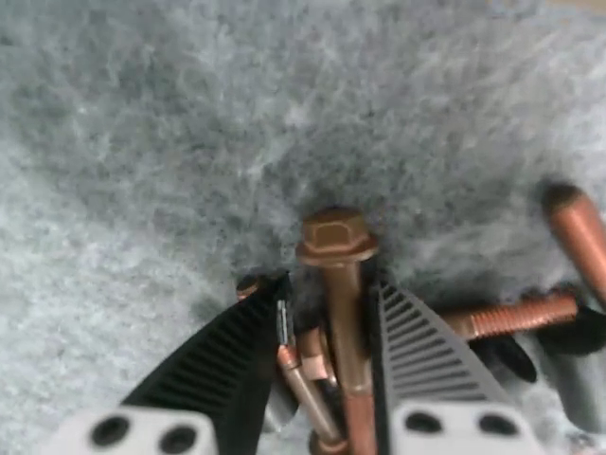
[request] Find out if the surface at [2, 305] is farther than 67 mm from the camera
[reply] yep
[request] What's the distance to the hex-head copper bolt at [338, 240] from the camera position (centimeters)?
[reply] I'd say 9.9 cm.
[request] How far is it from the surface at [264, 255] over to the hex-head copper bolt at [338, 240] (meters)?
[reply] My estimate is 0.025 m.
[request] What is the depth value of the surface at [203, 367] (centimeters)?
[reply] Its depth is about 9.3 cm.
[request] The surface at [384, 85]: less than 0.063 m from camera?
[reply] nope
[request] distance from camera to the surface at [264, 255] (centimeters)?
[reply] I'd say 11.5 cm.
